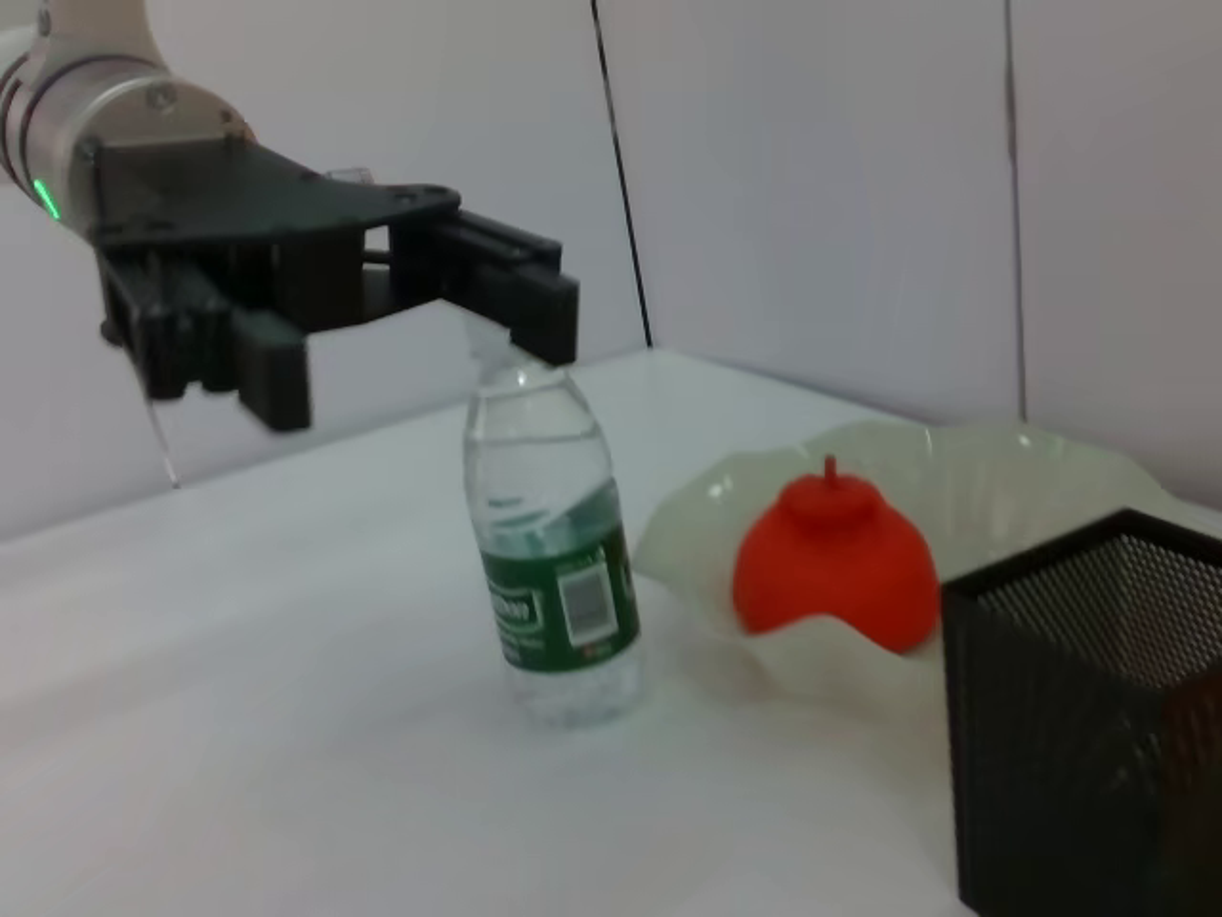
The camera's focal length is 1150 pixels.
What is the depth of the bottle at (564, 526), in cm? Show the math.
Actual size ≈ 5.6 cm
Opposite edges: (479, 546), (619, 514)
Apparent size = √((619 − 479)² + (546 − 514)²) = 144 px
Distance from the camera = focal length × actual size / apparent size = 1150 × 5.6 / 144 = 44.7 cm
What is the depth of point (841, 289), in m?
0.77
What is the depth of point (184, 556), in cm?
71.7
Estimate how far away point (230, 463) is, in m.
0.86
